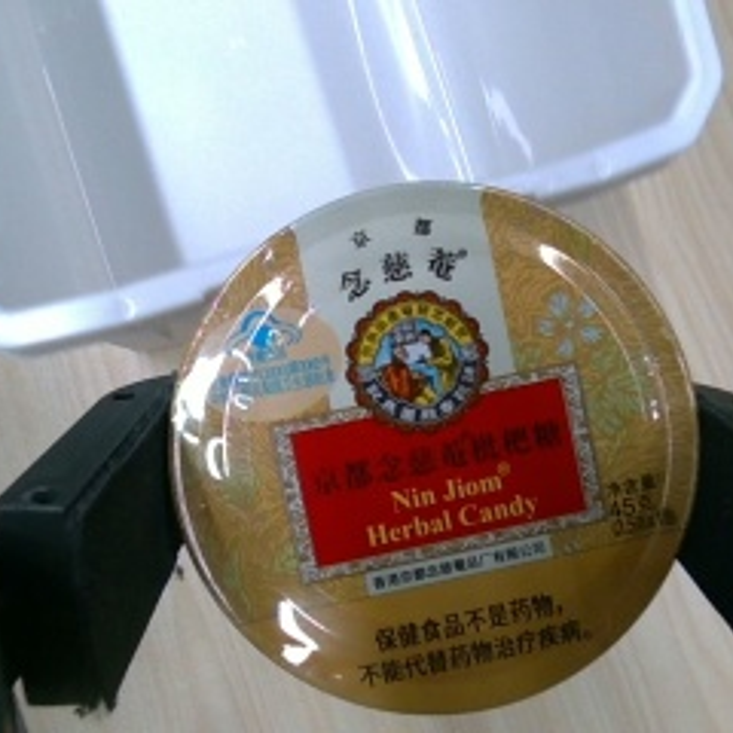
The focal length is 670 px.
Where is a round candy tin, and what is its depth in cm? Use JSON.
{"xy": [435, 401], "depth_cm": 8.1}
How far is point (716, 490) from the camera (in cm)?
8.4
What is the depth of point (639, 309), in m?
0.082
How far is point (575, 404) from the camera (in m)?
0.082
